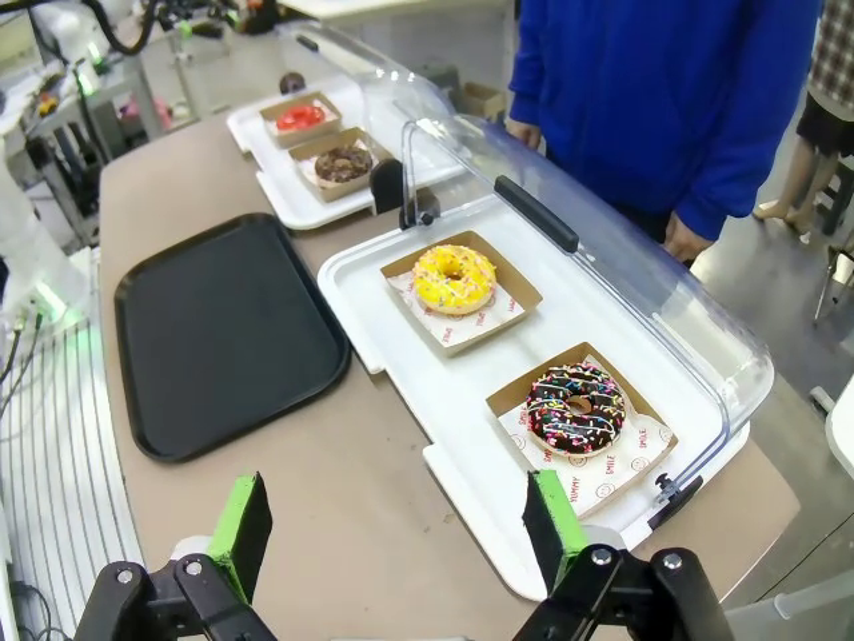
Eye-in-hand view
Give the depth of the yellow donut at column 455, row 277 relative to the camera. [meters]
0.546 m
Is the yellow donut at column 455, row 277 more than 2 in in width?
yes
